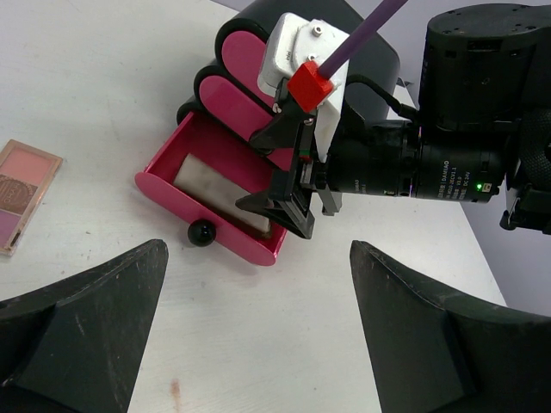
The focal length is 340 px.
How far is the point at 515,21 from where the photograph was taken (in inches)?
6.65

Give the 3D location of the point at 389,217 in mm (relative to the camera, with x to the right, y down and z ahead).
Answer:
(214, 13, 599)

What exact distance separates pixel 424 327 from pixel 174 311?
0.986 ft

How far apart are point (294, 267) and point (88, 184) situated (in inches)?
10.20

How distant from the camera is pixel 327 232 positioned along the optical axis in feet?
1.644

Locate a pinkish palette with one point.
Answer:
(25, 196)

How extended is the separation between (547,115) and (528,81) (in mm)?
25

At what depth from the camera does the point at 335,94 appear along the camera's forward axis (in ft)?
0.648

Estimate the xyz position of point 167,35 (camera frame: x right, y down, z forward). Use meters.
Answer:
(-0.150, -0.257, 0.495)

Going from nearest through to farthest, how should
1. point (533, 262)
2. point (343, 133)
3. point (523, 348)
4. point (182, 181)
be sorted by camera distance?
point (523, 348) < point (343, 133) < point (182, 181) < point (533, 262)

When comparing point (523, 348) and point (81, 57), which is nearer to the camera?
point (523, 348)

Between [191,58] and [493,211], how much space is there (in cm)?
72.0

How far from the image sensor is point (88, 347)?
88mm

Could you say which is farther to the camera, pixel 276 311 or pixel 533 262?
pixel 533 262

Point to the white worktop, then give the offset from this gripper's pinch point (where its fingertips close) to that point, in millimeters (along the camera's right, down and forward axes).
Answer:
(104, 86), offset (-192, -165, 253)

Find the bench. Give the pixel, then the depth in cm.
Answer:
(130, 70), 43.3 cm

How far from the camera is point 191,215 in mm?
370

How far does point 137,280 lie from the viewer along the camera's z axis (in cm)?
12.0

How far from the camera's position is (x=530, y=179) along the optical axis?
19.1cm

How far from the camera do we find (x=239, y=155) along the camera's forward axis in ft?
1.493
